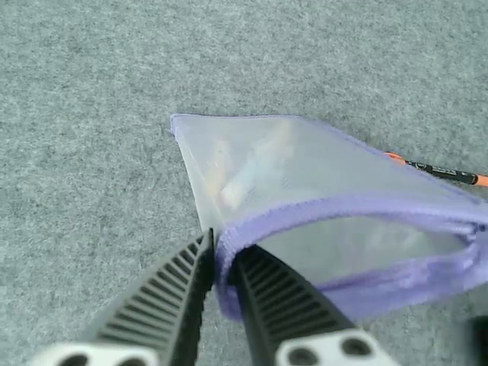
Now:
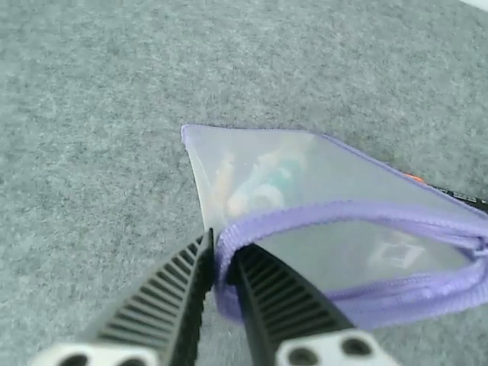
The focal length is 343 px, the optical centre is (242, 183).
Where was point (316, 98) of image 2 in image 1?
[288, 82]
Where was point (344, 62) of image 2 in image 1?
[314, 42]
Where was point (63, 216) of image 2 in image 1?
[37, 222]
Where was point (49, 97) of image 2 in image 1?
[12, 102]
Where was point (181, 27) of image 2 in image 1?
[143, 18]
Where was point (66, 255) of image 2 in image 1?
[43, 262]
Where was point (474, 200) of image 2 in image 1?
[454, 172]
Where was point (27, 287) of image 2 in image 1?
[5, 297]
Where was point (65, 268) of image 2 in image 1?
[43, 276]
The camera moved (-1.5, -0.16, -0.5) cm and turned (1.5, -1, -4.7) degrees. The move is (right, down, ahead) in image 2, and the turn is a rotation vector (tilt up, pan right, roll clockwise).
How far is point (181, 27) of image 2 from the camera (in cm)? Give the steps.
Match in image 1: (143, 18)
Lens distortion: small
With the camera's turn undone = (143, 18) rotated by (-1.5, 1, 4.7) degrees = (164, 22)
Shift in x = 164 - 181 = -17 px
Pixels from centre = 164 - 242 = -78 px
Depth = (focal length · move right - pixels from centre · move ahead) / shift = (343 · (-1.5) - (-78) · (-0.5)) / (-17) = (-514.5 - 39) / (-17) = -553.5 / (-17) = 32.6 cm
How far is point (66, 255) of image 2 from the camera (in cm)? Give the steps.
Match in image 1: (43, 262)
Lens distortion: small
With the camera's turn undone = (43, 262) rotated by (-1.5, 1, 4.7) degrees = (44, 254)
Shift in x = 44 - 66 = -22 px
Pixels from centre = 44 - 242 = -198 px
Depth = (focal length · move right - pixels from centre · move ahead) / shift = (343 · (-1.5) - (-198) · (-0.5)) / (-22) = (-514.5 - 99) / (-22) = -613.5 / (-22) = 27.9 cm
